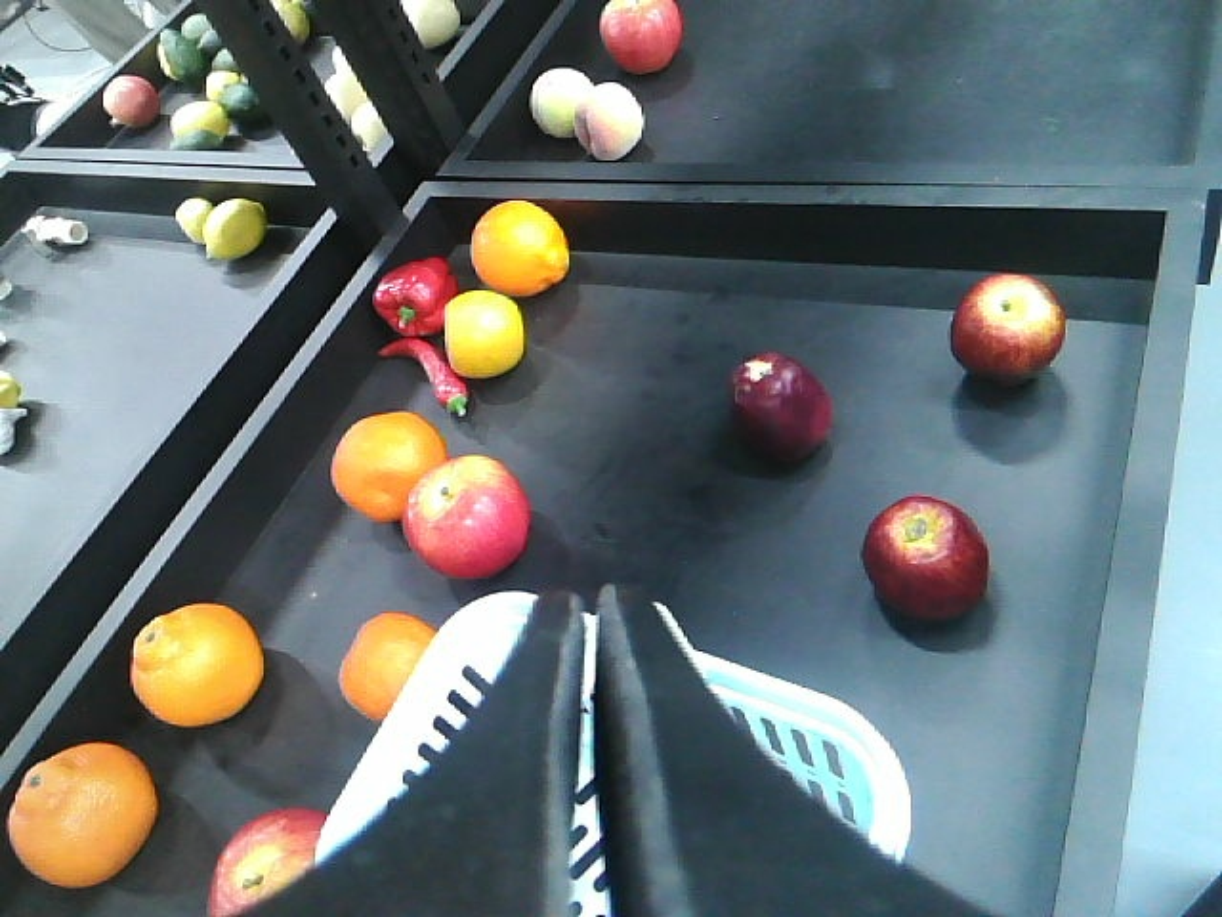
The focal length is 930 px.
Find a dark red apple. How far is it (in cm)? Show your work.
Position in the image: (923, 553)
Edge pixels: (925, 495), (925, 619)
Size in the image = 619 - 495 = 124 px
True size ≈ 7.7 cm
Distance = focal length · true size / size in the image = 930 · 7.7 / 124 = 57.8 cm
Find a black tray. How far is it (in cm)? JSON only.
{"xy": [694, 277], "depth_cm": 90.1}
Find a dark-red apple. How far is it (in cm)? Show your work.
Position in the image: (634, 39)
Edge pixels: (602, 37), (680, 37)
Size in the image = 680 - 602 = 78 px
True size ≈ 9.3 cm
Distance = focal length · true size / size in the image = 930 · 9.3 / 78 = 110.9 cm
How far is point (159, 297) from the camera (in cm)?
121.0
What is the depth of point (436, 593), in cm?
77.1
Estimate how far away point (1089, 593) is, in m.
0.596
